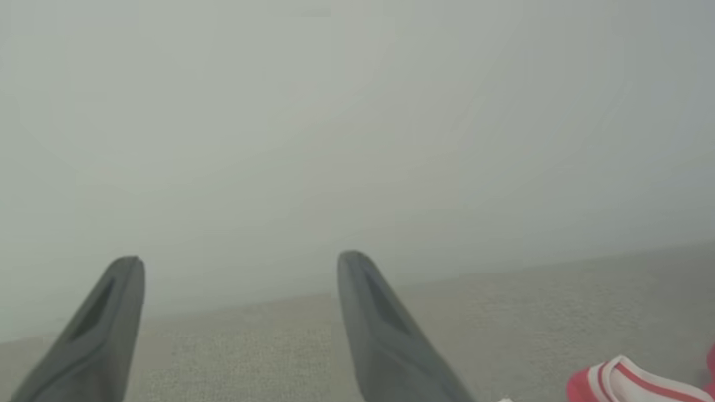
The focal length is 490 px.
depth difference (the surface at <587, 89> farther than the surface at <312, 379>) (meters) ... 0.28
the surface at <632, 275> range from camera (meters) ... 0.47
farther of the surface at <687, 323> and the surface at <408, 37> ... surface at <408, 37>
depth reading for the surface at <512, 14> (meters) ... 0.59
